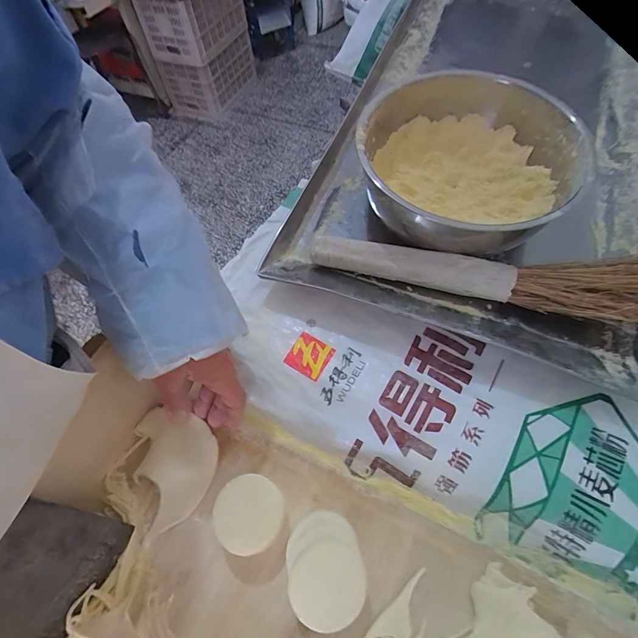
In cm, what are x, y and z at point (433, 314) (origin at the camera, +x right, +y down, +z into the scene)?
(12.2, -0.5, 38.8)

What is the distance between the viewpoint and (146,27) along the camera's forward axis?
1.721 meters

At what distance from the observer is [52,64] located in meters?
0.237

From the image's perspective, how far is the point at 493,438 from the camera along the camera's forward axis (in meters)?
0.348

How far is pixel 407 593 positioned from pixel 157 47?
7.812 feet

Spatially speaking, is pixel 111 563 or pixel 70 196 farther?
pixel 111 563

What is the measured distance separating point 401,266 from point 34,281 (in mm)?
328

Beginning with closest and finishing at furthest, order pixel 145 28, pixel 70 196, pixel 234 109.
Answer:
pixel 70 196 < pixel 145 28 < pixel 234 109

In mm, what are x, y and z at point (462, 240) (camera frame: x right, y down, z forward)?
(159, -87, 406)

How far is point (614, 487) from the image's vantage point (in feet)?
1.047

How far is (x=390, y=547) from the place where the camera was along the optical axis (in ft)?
1.062

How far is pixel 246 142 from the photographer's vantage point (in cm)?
200.7

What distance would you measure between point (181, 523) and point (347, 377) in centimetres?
21.2

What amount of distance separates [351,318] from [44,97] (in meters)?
0.321

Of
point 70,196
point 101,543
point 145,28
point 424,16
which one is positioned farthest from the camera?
point 145,28

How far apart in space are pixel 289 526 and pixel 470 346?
0.848 ft

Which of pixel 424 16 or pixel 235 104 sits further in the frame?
pixel 235 104

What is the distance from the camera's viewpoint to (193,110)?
6.585ft

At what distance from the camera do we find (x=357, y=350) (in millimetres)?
403

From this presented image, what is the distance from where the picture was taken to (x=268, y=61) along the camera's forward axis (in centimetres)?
224.0

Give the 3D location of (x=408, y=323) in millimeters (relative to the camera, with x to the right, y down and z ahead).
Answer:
(102, 5, 419)

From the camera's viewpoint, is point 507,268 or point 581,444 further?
point 507,268

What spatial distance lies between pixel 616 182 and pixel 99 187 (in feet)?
1.968
